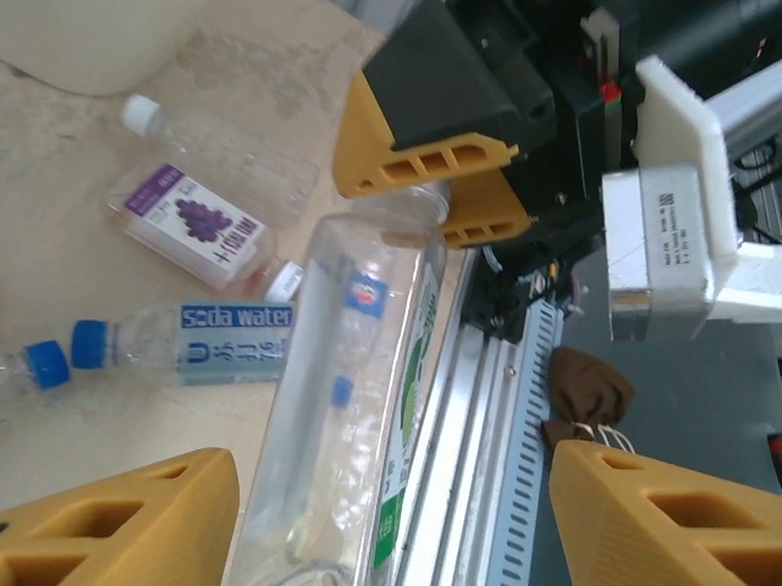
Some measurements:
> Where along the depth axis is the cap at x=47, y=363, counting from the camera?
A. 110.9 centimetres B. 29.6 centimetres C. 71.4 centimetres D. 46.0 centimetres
B. 29.6 centimetres
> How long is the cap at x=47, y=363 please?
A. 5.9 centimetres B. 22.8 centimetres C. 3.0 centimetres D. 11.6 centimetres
C. 3.0 centimetres
